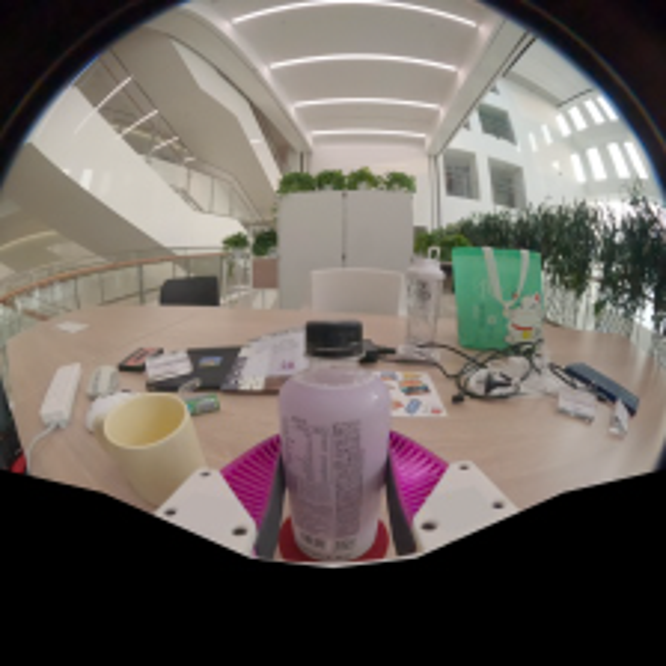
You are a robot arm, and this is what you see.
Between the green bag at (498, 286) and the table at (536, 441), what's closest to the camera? Going with the table.
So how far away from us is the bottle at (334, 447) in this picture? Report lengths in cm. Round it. Its depth is about 10 cm.
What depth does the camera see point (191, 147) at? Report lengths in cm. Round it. Roughly 402 cm.
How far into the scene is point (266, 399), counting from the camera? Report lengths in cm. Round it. Its depth is about 38 cm.
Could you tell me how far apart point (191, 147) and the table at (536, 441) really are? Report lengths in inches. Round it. Looks like 265 in.
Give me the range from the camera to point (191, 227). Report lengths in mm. It's about 4097 mm away.
